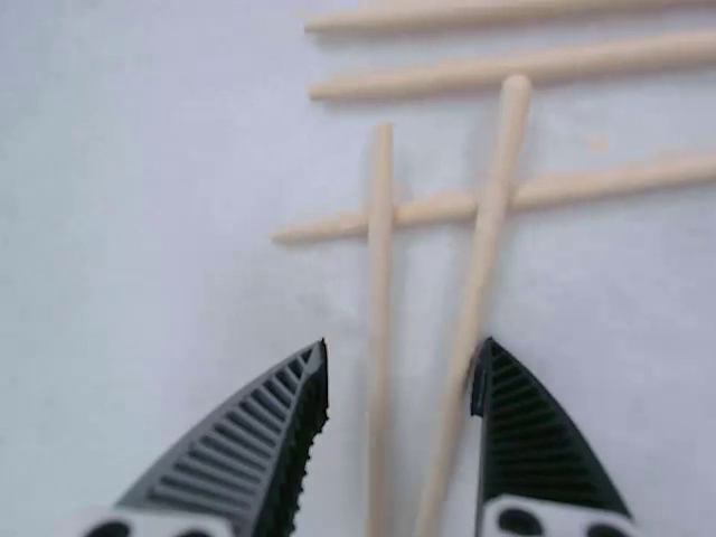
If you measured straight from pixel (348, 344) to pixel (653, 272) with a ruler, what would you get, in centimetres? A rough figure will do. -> 8 cm
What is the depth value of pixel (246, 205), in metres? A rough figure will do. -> 0.15 m
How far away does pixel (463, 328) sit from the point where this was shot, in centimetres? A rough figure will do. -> 13 cm
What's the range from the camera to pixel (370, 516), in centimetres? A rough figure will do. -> 16 cm
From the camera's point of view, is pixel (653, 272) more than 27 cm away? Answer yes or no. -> no
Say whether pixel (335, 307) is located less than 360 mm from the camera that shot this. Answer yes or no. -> yes
